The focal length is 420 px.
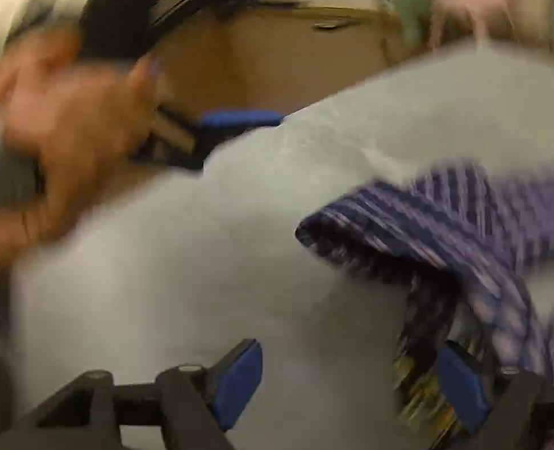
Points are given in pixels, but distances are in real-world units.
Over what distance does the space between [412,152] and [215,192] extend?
19.8 cm

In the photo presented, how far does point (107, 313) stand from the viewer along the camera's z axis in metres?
0.332

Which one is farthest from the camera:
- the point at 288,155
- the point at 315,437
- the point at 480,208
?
the point at 288,155

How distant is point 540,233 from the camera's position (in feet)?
0.851

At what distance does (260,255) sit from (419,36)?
228.6 centimetres

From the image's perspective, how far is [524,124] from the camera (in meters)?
0.382

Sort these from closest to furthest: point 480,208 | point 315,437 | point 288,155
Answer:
point 315,437
point 480,208
point 288,155

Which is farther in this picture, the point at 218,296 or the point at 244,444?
the point at 218,296

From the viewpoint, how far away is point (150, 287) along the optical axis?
341 millimetres

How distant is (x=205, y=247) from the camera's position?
361 millimetres

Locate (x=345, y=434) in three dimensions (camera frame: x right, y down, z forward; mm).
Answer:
(32, 108, 199)

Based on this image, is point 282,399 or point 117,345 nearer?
point 282,399

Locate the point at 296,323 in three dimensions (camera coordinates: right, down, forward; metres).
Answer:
(0.012, 0.063, 0.269)

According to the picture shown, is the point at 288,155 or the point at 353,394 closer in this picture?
the point at 353,394

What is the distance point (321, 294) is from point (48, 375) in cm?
23.3

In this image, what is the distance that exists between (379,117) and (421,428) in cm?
35.9

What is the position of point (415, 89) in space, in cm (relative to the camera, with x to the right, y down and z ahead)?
(17.2, -17.7, 50.7)

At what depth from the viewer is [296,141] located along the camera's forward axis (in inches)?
18.43

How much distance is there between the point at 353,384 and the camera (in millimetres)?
221

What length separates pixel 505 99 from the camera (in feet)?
1.433

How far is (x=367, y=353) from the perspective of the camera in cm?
23.4

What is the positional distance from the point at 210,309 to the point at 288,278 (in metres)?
0.061
